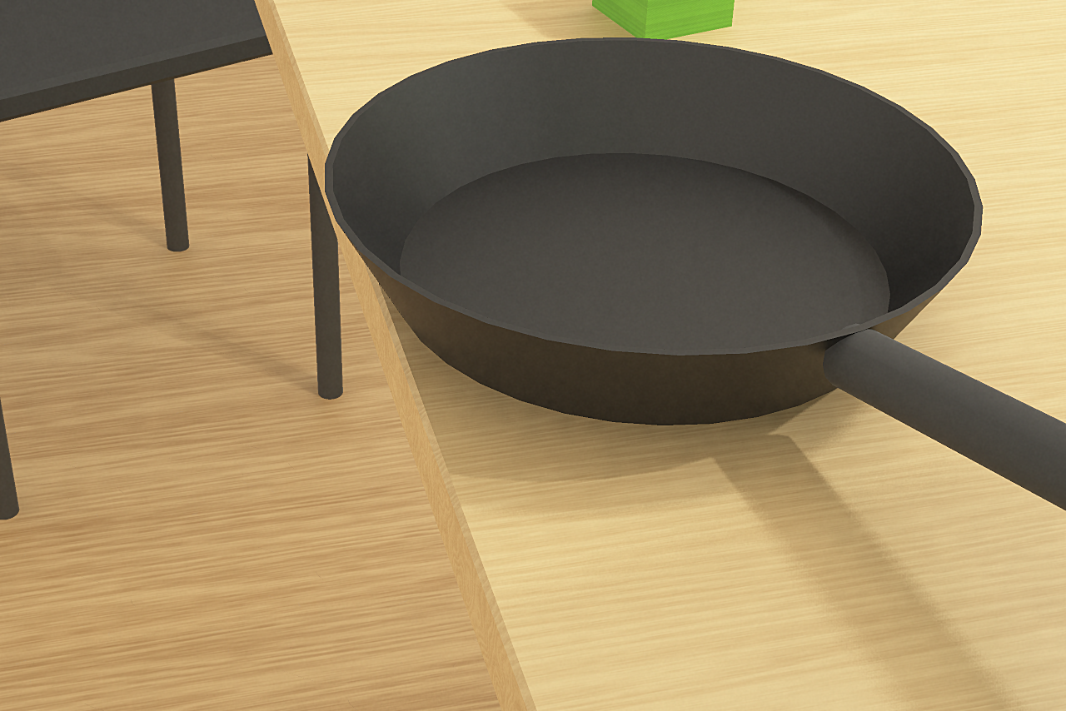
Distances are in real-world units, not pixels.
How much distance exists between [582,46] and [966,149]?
176 mm

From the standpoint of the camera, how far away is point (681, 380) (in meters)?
0.55

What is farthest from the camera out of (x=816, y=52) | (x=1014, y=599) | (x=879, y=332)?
(x=816, y=52)

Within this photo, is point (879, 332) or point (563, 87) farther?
point (563, 87)

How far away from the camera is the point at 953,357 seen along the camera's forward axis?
62.4 cm

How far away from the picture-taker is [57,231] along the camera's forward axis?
2.22 m

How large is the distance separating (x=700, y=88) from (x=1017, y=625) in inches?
11.97

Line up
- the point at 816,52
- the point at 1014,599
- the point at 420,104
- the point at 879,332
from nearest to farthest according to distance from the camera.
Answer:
the point at 1014,599, the point at 879,332, the point at 420,104, the point at 816,52

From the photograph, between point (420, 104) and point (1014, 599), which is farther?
point (420, 104)

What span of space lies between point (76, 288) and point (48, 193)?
248 mm

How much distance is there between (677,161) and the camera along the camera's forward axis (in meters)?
0.73

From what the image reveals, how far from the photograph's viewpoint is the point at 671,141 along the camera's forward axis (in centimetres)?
73.6

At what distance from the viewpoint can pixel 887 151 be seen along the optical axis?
2.255ft

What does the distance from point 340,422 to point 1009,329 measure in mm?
1321

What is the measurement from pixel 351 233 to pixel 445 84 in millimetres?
135

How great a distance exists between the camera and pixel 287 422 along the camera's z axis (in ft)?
6.23

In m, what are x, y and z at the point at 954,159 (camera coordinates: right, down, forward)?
(0.159, -0.074, 0.654)

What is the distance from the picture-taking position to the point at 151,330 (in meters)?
2.04

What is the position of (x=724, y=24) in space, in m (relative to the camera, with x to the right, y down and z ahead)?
(0.095, -0.164, 0.859)

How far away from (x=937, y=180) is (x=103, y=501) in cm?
128.3

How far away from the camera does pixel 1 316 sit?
2.05 meters

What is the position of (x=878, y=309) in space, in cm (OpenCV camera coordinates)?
(12.8, -1.7, 64.1)

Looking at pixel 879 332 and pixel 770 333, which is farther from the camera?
pixel 770 333
